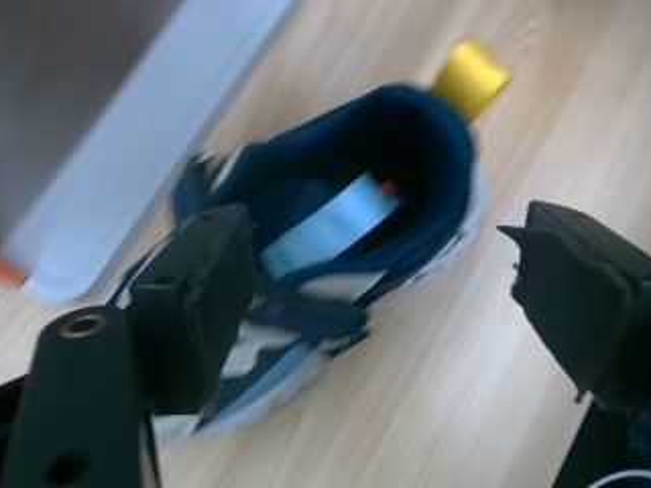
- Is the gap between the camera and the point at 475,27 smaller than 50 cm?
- yes
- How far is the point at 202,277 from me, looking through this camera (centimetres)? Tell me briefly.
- Roughly 7.9 cm from the viewpoint.
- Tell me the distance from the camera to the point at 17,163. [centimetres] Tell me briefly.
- About 25.6 cm.
